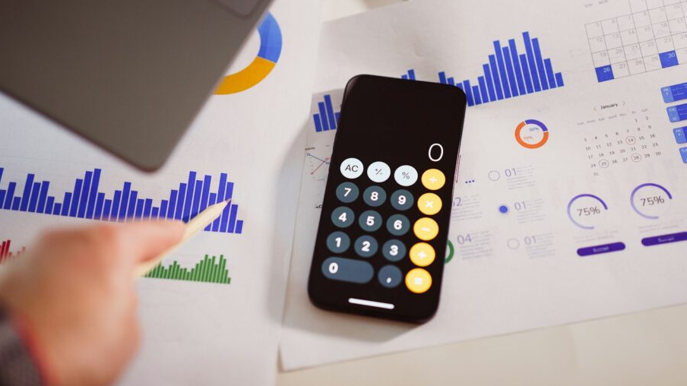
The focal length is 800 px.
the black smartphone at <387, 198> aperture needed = 0.074 m
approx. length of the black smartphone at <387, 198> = 0.140 m
